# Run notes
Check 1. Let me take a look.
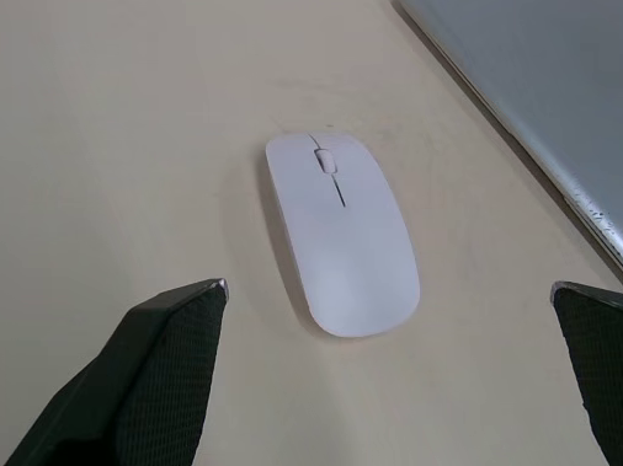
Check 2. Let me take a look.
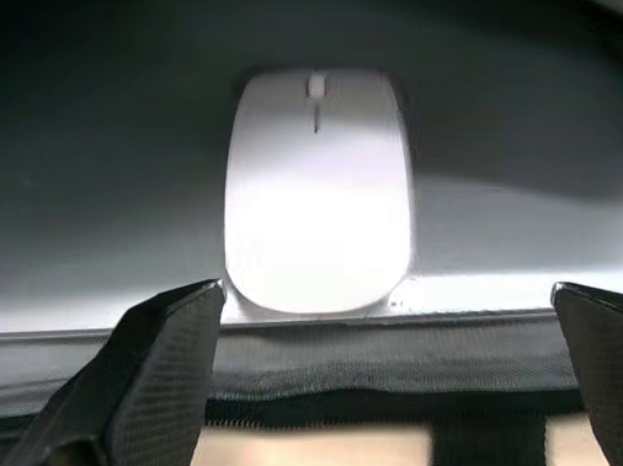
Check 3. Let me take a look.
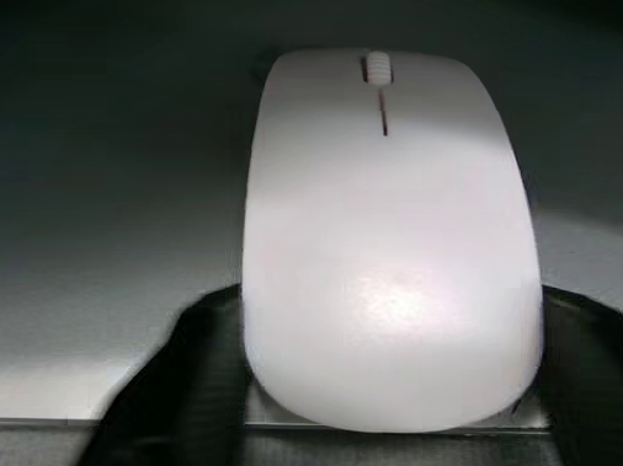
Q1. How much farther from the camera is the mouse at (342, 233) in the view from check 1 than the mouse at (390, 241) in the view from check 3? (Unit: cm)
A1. 14.5 cm

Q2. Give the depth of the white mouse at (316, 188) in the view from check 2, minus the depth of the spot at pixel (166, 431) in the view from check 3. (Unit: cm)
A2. 8.8 cm

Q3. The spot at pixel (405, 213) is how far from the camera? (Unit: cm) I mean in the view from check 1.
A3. Around 25.0 cm

